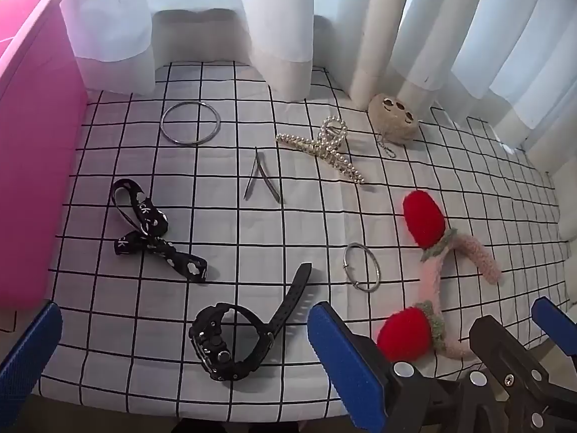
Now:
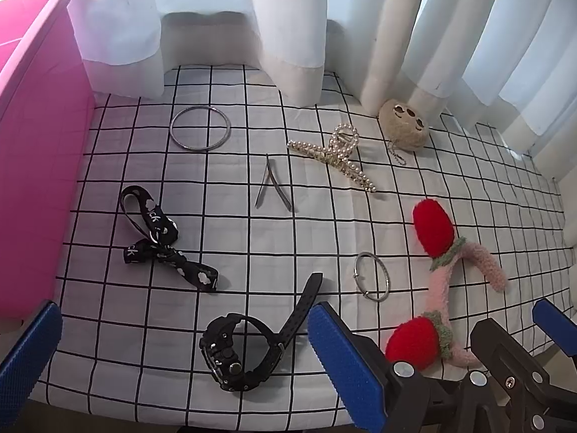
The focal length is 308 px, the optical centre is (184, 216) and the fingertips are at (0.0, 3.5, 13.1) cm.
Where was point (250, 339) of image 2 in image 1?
[239, 330]
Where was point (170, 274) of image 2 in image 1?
[160, 264]
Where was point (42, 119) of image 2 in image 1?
[34, 113]
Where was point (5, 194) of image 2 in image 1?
out of view
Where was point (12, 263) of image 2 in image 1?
[5, 252]
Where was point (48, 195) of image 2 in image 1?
[42, 188]
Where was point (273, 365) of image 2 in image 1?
[263, 354]
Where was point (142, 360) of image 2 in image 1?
[133, 350]
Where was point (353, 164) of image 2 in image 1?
[342, 157]
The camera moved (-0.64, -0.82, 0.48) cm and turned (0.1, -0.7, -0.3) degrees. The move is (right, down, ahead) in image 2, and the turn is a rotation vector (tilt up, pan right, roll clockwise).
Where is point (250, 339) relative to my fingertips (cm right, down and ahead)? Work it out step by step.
Match in image 1: (239, 330)
Lens distortion: small
Corrected for the turn = (239, 330) rotated by (-0.1, 0.7, 0.3) degrees = (242, 331)
Disparity in x = 242 - 250 = -8 px, too small to triangulate
Depth ≈ 26.8 cm
Right of the camera ≈ 6.1 cm
Down from the camera ≈ 11.5 cm
Offset = (right, down, depth) - fingertips = (6.1, 11.5, 26.8) - (0.0, 3.5, 13.1) = (6.1, 8.0, 13.7) cm
Would closing now pinch that exact spot? no
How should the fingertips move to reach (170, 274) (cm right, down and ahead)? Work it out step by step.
Match in image 1: (160, 264)
Lens distortion: too large to triangulate
Depth ≈ 30.2 cm
Right of the camera = (x - centre x) × depth / focal length = (170 - 184) × 30.2 / 308 = -1.4 cm
Down from the camera = (y - centre y) × depth / focal length = (274 - 216) × 30.2 / 308 = 5.7 cm
Offset = (right, down, depth) - fingertips = (-1.4, 5.7, 30.2) - (0.0, 3.5, 13.1) = (-1.4, 2.2, 17.1) cm
Would closing now pinch that exact spot? no
